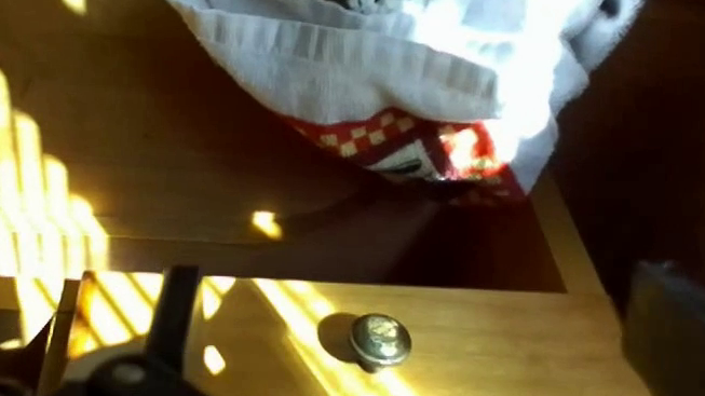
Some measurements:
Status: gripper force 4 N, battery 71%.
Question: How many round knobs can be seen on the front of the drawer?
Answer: Just one

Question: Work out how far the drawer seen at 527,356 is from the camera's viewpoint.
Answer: Maybe 29.9 centimeters.

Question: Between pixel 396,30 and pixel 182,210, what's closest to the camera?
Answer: Pixel 396,30.

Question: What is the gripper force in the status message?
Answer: 4 N

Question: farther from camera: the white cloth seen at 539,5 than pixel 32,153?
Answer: No

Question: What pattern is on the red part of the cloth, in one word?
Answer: Checkered

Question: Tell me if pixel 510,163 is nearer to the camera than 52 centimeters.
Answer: Yes

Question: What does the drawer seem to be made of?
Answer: The drawer seems to be made of wood.

